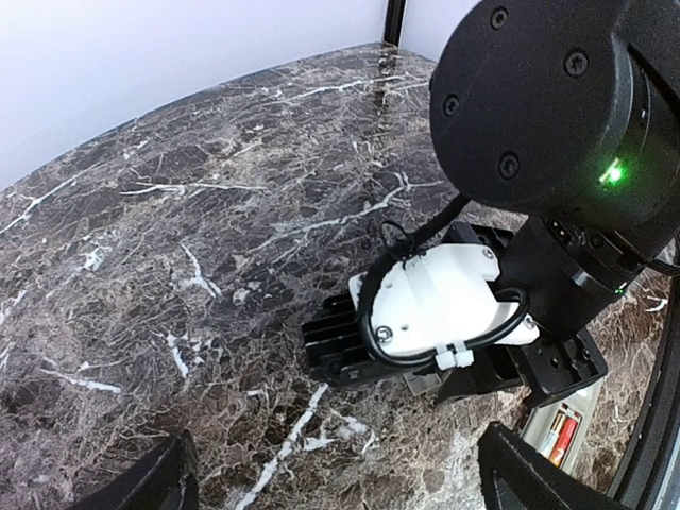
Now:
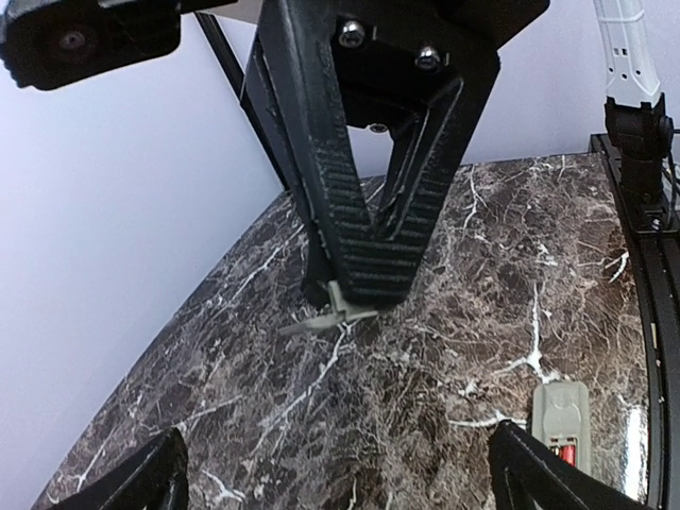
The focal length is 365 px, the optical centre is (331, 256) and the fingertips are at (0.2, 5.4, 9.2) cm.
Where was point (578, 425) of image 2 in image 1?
[587, 406]
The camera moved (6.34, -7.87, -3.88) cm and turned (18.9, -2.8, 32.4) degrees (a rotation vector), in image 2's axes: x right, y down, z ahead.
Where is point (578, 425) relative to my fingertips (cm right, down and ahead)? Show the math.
Same point in image 1: (587, 406)
Lens distortion: too large to triangulate
Depth by eye ≈ 21.1 cm
Right of the camera ≈ 18.7 cm
Down from the camera ≈ 12.8 cm
From the fingertips = (right, down, depth) − fingertips = (18.7, 12.8, 21.1) − (0.2, 5.4, 9.2) = (18.5, 7.4, 11.9) cm
Between the fingers? no
